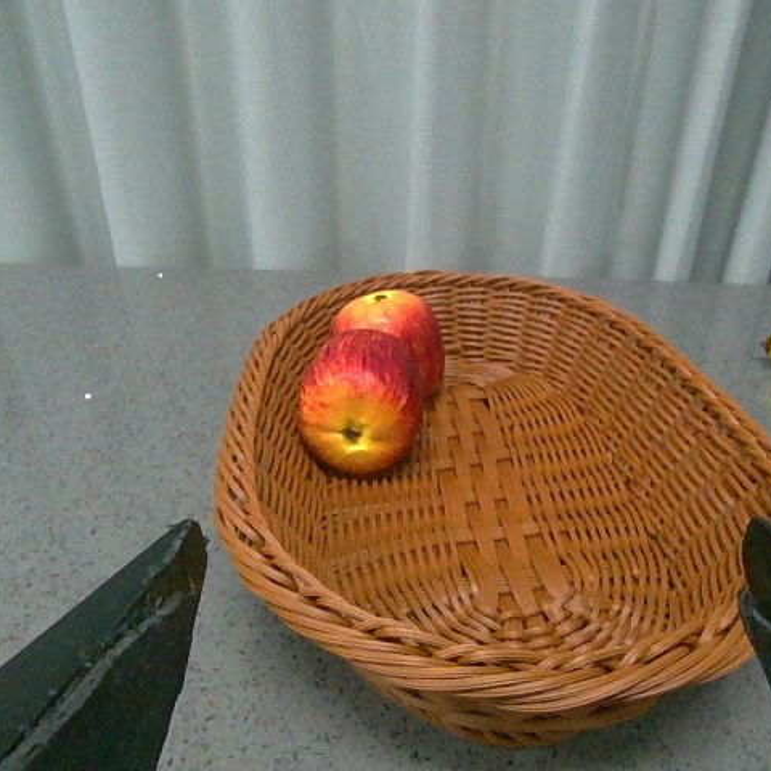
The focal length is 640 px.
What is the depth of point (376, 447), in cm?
32.2
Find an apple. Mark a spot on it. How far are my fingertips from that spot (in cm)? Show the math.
Where the fingertips would meet: pixel (462, 530), depth ≈ 10.2 cm
Apple: pixel (362, 389), depth ≈ 31.0 cm
Ahead = object depth - fingertip depth = 31.0 - 10.2 = 20.8 cm
Right of the fingertips ≈ -3.0 cm
Down from the fingertips ≈ -2.4 cm
Distance = √(ahead² + right² + down²) = √(20.8² + (-3.0)² + (-2.4)²) = 21.2 cm
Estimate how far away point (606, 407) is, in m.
0.380
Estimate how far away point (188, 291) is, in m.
0.610
